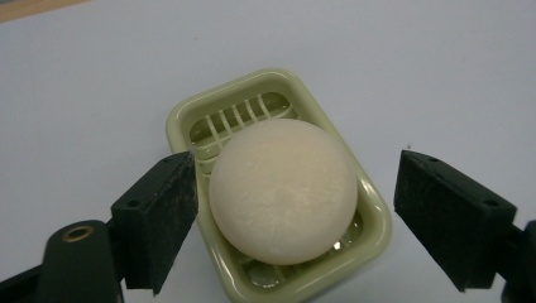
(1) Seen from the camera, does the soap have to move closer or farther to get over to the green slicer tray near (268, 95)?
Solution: farther
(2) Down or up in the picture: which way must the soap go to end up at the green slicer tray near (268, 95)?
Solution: up
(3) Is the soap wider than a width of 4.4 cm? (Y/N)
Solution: Y.
